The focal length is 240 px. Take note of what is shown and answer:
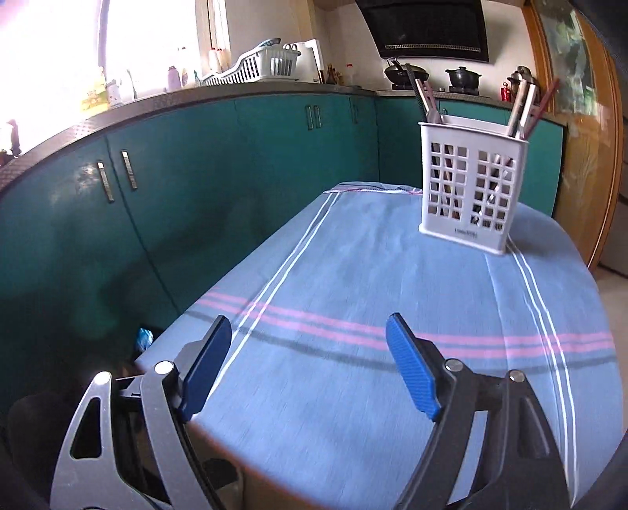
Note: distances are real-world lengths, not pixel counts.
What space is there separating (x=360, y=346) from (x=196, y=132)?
58.5 cm

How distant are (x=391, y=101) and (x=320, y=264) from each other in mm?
1419

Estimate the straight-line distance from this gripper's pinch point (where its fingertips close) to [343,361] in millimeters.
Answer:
76

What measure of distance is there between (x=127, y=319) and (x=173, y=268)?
0.593 ft

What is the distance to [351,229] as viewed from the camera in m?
0.36

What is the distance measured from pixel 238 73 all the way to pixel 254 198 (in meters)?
0.55

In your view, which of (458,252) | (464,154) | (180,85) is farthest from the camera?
(180,85)

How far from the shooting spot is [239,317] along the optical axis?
235 mm

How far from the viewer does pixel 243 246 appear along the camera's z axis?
72.6 cm

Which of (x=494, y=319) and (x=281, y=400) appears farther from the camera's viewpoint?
(x=494, y=319)

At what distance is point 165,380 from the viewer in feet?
0.21

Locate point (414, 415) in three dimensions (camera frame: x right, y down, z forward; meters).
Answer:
(0.072, 0.112, 0.130)

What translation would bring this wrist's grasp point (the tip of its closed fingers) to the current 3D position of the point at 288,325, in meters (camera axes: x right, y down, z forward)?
(-0.022, 0.030, 0.092)

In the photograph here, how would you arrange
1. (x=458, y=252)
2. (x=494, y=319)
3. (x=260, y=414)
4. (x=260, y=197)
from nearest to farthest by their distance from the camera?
(x=260, y=414)
(x=494, y=319)
(x=458, y=252)
(x=260, y=197)

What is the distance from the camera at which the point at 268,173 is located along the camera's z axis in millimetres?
736

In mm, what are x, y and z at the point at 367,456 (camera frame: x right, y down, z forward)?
(36, 128, 111)

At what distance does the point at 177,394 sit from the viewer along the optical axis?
0.207 ft

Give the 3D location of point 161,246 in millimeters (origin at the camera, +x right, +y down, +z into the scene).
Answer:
(-355, -19, 499)

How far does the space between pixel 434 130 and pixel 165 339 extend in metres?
0.39

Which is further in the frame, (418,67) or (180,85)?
(418,67)

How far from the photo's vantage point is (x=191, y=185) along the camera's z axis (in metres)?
0.53

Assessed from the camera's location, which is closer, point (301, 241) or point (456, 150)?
point (456, 150)

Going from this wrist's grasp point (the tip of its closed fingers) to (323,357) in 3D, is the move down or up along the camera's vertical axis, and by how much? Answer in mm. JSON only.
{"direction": "down", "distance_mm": 48}

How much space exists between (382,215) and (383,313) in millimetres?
211

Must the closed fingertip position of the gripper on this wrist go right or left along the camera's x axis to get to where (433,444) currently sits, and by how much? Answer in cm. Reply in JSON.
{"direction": "right", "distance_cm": 3.0}

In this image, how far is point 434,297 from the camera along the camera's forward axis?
0.733 ft

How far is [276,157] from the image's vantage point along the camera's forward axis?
74.8 cm
